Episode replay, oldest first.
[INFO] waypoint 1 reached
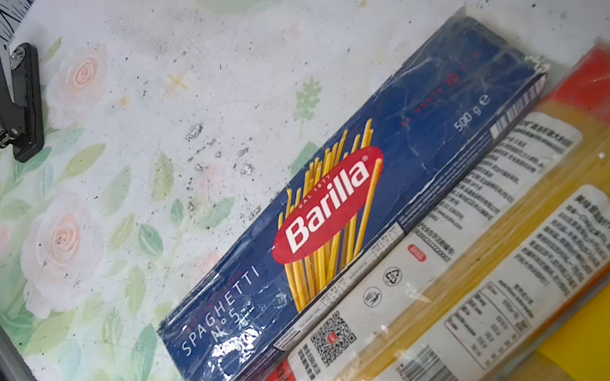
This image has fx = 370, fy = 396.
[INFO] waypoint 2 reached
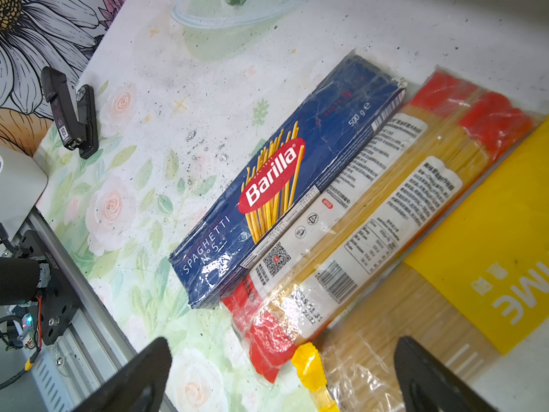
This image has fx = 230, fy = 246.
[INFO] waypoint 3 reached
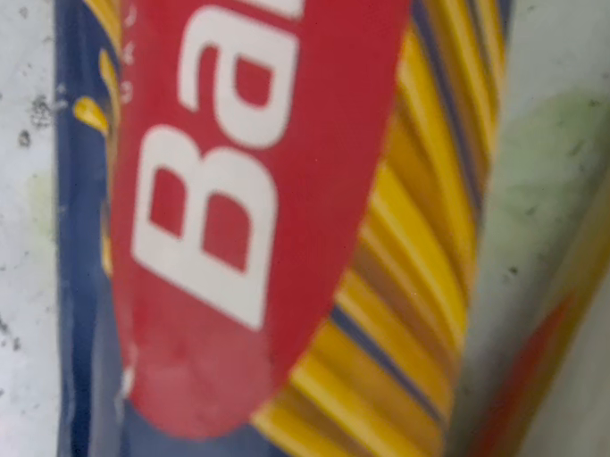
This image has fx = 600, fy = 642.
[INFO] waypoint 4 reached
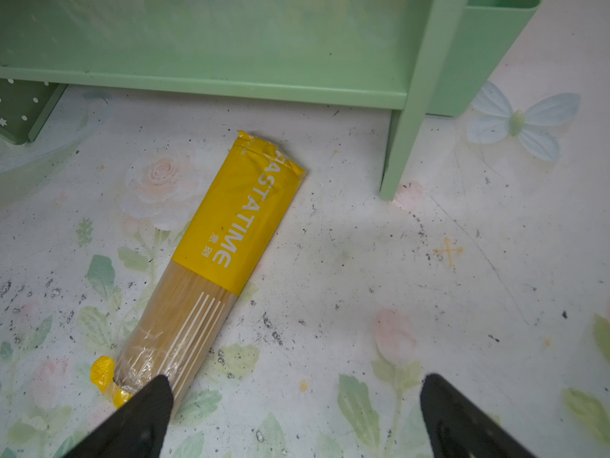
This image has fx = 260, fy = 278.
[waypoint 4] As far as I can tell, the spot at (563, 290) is 22 cm from the camera.
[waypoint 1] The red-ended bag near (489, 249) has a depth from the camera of 18 cm.
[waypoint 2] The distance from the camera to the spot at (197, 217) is 29 cm.
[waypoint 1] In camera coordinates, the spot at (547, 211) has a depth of 18 cm.
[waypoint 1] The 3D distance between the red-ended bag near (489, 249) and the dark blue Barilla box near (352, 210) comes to 7 cm.
